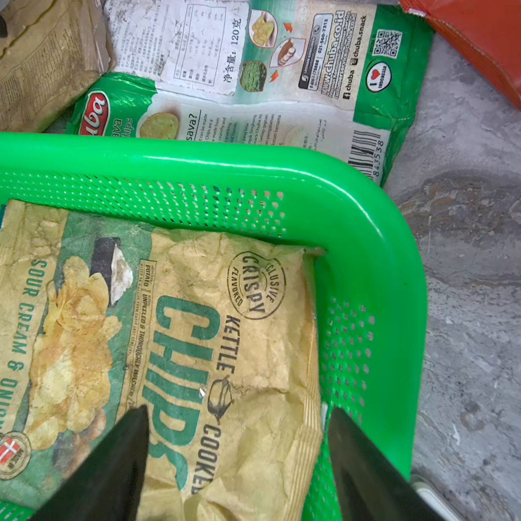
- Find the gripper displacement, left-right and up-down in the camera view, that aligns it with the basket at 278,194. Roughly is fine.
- Move 0.02 meters right and 0.05 meters up to align with the basket at 278,194.
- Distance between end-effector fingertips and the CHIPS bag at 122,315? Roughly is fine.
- It measures 0.15 meters.
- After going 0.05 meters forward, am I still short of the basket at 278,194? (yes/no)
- yes
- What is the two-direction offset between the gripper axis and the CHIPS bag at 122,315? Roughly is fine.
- To center the CHIPS bag at 122,315 on the tool axis, the gripper moves 0.09 meters left and 0.05 meters down.
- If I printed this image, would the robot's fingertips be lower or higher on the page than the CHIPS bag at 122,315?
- In the image, the robot's fingertips appear lower than the CHIPS bag at 122,315.
